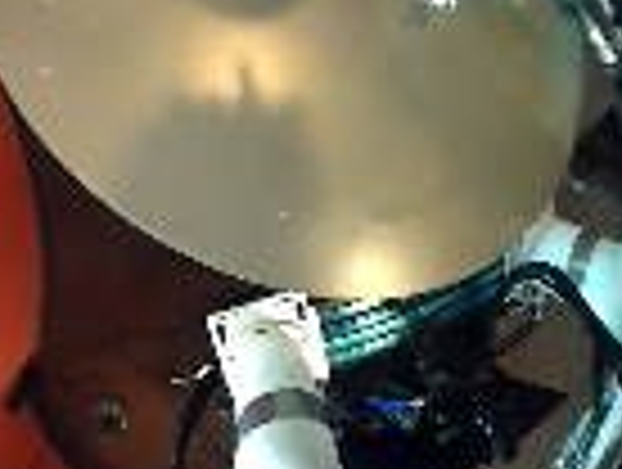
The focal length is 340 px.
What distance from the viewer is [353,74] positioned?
13.26 inches

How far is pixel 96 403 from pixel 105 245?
0.684 metres

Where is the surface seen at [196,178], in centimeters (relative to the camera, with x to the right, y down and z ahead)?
(-10.4, -5.3, 31.4)

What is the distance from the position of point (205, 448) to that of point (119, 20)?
133.1 centimetres

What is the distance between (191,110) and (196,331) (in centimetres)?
93.8

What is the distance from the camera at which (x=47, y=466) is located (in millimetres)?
1037

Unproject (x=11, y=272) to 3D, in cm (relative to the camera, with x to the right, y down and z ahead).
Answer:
(-72.8, 12.7, 62.9)

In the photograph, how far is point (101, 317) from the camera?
987 mm

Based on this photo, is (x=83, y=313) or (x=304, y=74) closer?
(x=304, y=74)

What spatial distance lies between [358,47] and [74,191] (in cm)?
91.3

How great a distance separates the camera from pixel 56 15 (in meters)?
0.228

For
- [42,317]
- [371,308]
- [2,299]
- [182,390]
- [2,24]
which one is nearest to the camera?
[2,24]

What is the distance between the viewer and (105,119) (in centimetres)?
27.3

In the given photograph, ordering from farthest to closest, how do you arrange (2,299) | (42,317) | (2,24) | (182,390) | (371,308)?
1. (182,390)
2. (42,317)
3. (2,299)
4. (371,308)
5. (2,24)

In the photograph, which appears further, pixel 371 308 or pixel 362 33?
pixel 371 308

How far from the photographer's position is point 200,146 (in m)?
0.308

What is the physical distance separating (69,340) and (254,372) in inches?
38.85

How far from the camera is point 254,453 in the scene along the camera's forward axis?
10.92 inches

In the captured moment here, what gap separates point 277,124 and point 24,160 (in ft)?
2.772

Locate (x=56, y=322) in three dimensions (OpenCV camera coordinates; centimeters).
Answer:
(-82.9, 34.9, 94.4)

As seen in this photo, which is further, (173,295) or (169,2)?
(173,295)

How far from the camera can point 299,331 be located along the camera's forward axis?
0.451 m

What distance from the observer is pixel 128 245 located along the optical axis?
0.951m
